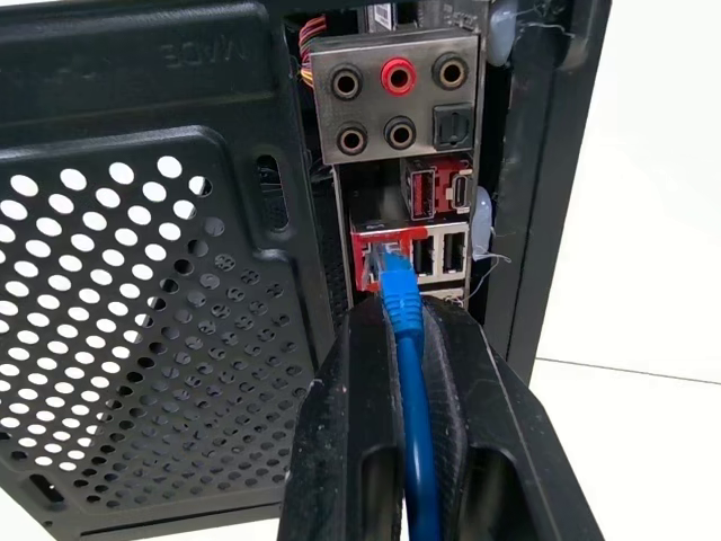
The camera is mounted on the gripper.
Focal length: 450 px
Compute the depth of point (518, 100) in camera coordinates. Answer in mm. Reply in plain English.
The depth of point (518, 100) is 96 millimeters.
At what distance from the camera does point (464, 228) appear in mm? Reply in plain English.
The range from the camera to point (464, 228) is 114 millimeters.
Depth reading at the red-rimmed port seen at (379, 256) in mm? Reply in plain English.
The red-rimmed port seen at (379, 256) is at a depth of 112 millimeters.
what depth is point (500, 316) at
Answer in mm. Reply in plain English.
Judging by eye, point (500, 316) is 132 millimeters from the camera.
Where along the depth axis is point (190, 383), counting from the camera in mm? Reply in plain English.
Relative to the camera, point (190, 383) sits at a depth of 137 millimeters.
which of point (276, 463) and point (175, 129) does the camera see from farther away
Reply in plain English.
Out of point (276, 463) and point (175, 129), the one further from the camera is point (276, 463).
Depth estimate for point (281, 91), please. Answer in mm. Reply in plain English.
The distance from the camera to point (281, 91) is 91 millimeters.
